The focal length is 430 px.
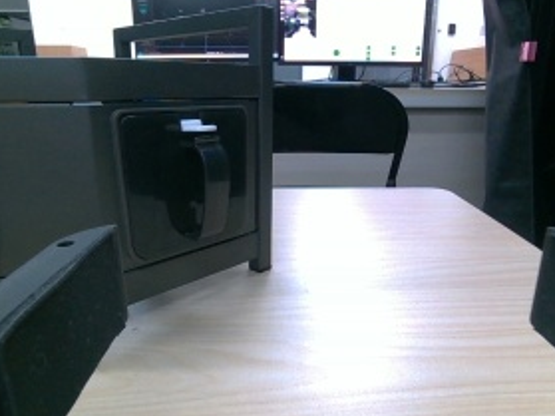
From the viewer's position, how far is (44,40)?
4.09 metres

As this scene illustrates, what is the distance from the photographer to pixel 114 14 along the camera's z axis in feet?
12.27

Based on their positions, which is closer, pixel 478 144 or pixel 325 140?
pixel 325 140

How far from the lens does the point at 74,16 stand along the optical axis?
3.90 meters

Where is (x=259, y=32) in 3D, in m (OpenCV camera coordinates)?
(-0.008, -0.078, 0.194)

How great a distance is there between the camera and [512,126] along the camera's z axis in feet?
4.17

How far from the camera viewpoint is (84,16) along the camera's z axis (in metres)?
3.86

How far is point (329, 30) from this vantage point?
180.0 cm

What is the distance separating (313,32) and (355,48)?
0.19 meters

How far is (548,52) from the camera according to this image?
1.22 metres

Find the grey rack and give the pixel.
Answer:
(64, 154)

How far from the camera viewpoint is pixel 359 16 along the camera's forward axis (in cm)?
177.5

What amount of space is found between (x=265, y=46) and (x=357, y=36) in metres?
1.75

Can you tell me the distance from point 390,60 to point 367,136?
881 millimetres

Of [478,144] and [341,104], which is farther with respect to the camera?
[478,144]

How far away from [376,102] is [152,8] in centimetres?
122.8

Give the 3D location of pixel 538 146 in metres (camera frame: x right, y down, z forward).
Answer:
(0.786, -0.186, 1.281)
